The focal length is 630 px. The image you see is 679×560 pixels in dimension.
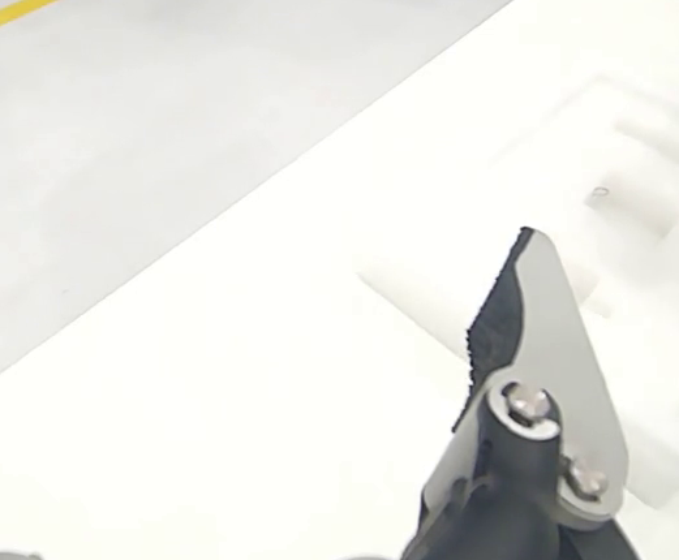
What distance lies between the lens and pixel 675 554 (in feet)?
1.15

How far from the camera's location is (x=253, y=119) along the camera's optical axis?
147.5 cm

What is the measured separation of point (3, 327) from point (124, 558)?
0.89 m

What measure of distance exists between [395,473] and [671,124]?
0.36 m

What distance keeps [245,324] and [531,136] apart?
0.868ft

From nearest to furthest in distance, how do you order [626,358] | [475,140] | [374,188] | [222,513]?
1. [222,513]
2. [626,358]
3. [374,188]
4. [475,140]

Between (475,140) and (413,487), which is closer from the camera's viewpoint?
(413,487)

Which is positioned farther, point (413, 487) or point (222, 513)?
point (413, 487)

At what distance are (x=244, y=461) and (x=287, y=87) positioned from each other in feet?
4.49

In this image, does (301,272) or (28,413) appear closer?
(28,413)

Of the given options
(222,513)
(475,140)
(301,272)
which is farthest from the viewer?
(475,140)

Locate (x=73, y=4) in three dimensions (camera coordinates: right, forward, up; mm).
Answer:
(-817, 1758, 864)

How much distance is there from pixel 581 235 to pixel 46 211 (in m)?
1.09

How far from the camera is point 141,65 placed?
1.58 m

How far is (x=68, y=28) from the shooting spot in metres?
1.67

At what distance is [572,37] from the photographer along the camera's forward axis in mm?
653

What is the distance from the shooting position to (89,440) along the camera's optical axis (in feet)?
1.06

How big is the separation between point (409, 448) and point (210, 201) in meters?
1.01

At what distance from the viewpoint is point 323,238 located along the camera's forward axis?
0.44 m

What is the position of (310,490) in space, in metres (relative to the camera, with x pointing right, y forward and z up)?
(-0.015, 0.331, -0.105)

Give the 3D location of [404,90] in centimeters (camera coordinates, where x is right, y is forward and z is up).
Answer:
(5.8, 55.9, 16.6)

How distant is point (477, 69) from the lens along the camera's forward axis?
0.59m

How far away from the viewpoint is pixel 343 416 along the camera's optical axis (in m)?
0.36
